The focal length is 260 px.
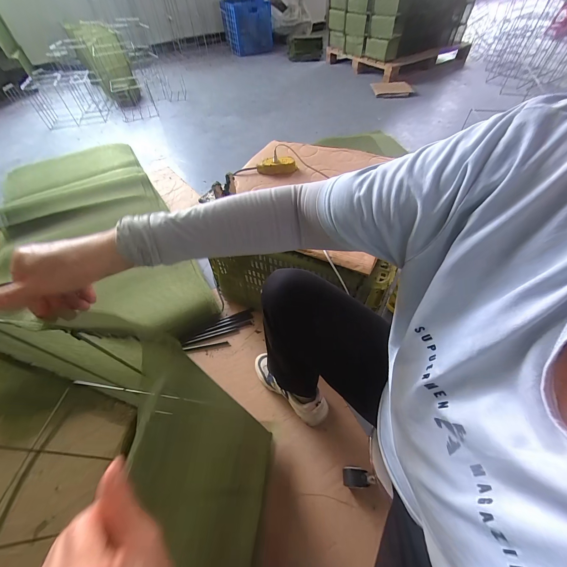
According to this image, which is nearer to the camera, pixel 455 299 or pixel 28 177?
pixel 455 299

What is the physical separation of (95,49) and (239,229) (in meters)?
2.556

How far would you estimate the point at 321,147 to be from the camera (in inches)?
39.12

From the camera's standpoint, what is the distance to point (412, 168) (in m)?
0.222

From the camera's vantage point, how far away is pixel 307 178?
919 mm

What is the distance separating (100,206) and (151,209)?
21.5cm

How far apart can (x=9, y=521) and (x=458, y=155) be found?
1.090 metres

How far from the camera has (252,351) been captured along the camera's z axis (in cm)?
86.3

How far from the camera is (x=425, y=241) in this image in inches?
9.24

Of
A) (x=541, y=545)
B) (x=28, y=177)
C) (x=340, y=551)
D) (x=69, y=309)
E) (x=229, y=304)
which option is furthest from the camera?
(x=28, y=177)

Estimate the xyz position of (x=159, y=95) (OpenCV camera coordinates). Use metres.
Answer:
(-1.033, -1.562, 2.161)

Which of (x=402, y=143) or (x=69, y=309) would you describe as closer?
(x=69, y=309)

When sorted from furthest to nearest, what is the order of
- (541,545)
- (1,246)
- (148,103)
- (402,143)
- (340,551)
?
(148,103) > (402,143) > (1,246) > (340,551) > (541,545)

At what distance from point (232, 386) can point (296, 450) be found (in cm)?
24.7

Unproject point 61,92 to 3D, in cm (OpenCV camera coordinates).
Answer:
(-169.7, -146.5, 198.7)

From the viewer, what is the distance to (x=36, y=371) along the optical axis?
49.0cm

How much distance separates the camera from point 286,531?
60.5cm

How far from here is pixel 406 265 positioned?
268mm

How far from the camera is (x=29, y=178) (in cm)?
146.3

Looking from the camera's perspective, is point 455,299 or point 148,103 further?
point 148,103

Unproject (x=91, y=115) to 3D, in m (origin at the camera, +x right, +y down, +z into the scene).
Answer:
(-1.481, -1.296, 2.006)

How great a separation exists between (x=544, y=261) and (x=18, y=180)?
215.4 cm

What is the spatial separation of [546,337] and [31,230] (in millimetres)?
1647
